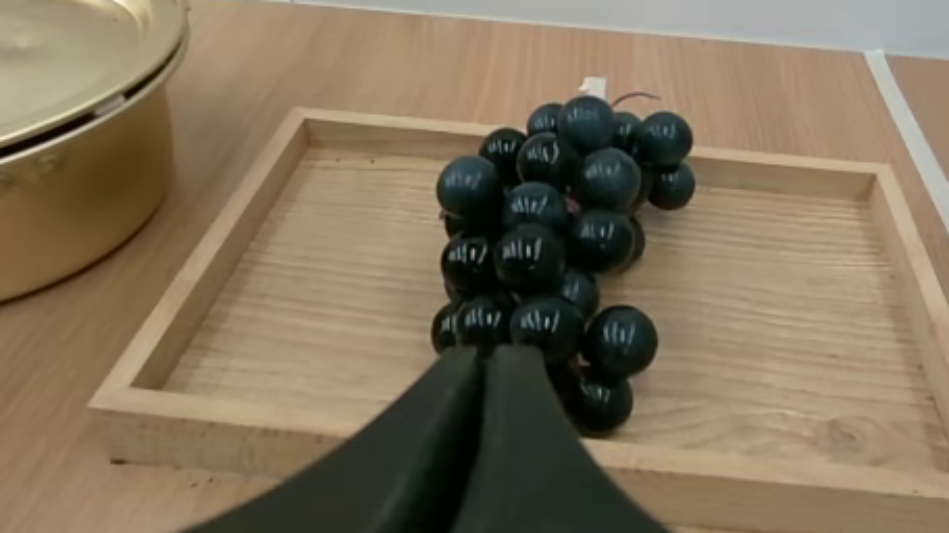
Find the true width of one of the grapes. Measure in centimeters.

2.1

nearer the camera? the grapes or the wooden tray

grapes

